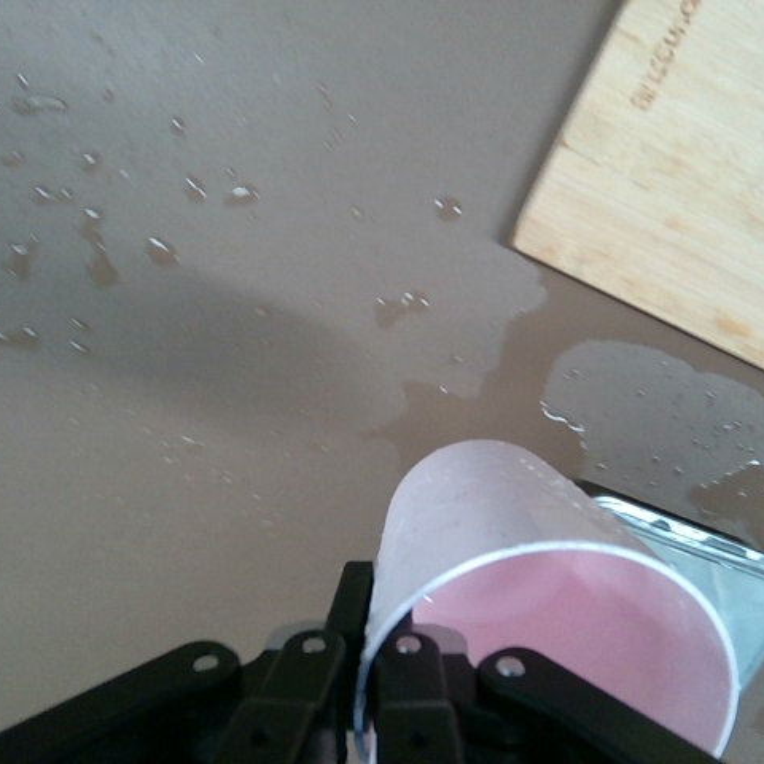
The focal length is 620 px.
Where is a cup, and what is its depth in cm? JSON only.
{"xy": [497, 553], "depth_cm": 12.3}
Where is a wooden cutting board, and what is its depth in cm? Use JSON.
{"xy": [682, 198], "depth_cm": 31.2}
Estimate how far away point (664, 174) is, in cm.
30.9
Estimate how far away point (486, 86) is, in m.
0.306
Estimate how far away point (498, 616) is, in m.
0.201
